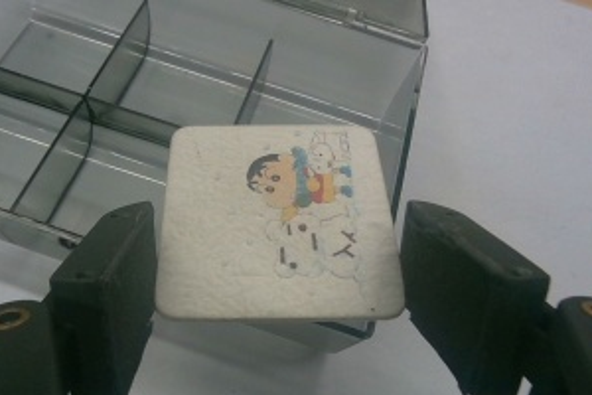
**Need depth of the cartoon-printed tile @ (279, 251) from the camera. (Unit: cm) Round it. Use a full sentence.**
The cartoon-printed tile @ (279, 251) is at a depth of 9 cm.

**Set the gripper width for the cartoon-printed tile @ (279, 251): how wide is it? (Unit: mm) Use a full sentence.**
The cartoon-printed tile @ (279, 251) is roughly 51 mm across.

